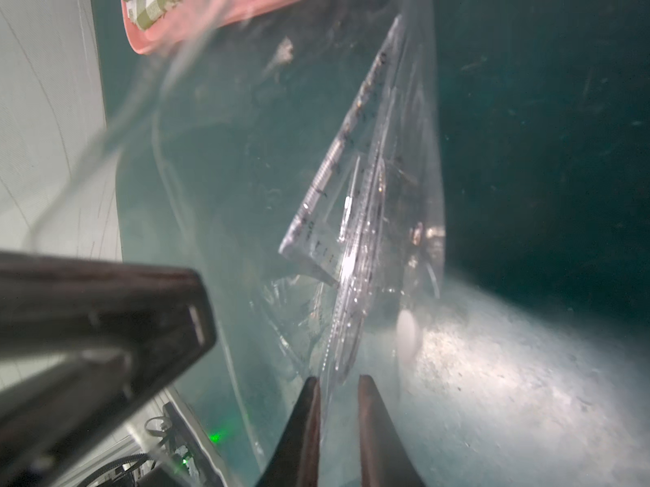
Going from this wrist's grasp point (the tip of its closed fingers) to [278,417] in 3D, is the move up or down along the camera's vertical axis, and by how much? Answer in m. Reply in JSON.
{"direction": "down", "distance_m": 0.096}

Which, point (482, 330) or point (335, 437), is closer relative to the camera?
point (482, 330)

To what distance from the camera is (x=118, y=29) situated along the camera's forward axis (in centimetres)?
33.5

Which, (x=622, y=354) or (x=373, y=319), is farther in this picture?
(x=373, y=319)

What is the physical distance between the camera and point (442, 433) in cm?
14.1

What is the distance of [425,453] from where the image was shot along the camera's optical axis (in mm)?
149

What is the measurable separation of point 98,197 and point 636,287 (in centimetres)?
60.7

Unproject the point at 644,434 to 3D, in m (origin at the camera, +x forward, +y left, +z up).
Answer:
(0.091, -0.108, -0.060)

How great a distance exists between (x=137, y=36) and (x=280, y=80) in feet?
0.67

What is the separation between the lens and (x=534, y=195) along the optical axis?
10.0 centimetres

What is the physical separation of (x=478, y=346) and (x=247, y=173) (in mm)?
185

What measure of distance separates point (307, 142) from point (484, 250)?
112 mm

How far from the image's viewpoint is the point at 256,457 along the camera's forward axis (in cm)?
29.0

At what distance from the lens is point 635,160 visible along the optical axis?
0.08 meters

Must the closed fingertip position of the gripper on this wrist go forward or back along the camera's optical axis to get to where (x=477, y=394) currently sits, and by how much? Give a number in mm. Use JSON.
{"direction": "forward", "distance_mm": 29}

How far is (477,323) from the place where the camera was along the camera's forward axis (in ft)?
0.39

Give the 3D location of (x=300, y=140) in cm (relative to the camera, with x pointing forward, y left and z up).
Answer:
(17.1, 1.5, 6.1)

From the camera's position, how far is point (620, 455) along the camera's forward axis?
0.314 ft

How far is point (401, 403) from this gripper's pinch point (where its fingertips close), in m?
0.08

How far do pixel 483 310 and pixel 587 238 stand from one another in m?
0.04

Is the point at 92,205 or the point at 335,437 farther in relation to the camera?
the point at 92,205

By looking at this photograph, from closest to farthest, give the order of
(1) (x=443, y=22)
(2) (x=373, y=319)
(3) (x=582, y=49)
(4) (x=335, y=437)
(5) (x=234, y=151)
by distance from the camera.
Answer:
1. (3) (x=582, y=49)
2. (1) (x=443, y=22)
3. (2) (x=373, y=319)
4. (4) (x=335, y=437)
5. (5) (x=234, y=151)

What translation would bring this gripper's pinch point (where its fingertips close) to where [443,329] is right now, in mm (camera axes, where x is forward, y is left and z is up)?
(35, -54, 11)

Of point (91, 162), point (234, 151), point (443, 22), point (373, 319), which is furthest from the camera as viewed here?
point (91, 162)

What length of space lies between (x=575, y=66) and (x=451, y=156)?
0.04 meters

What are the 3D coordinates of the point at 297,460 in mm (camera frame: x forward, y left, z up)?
(63, 6, -46)

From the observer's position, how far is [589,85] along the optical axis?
0.09 meters
